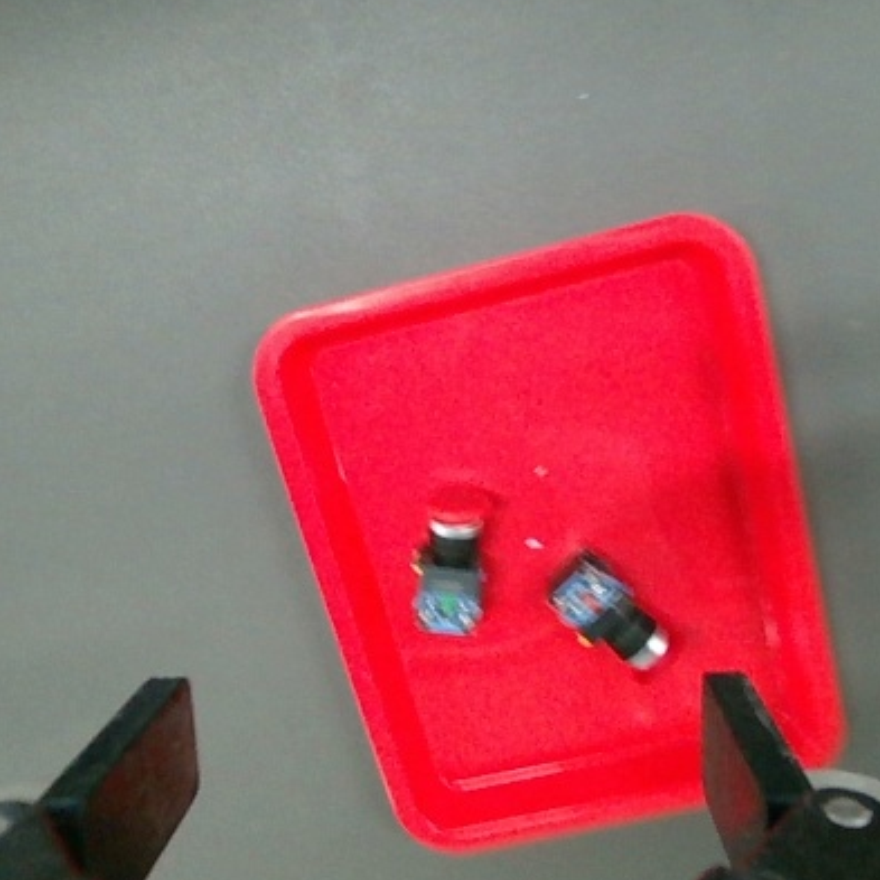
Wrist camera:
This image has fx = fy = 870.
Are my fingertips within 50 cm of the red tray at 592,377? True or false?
true
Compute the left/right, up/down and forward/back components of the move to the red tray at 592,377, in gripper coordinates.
right by 5.6 cm, then up by 4.9 cm, then forward by 31.5 cm
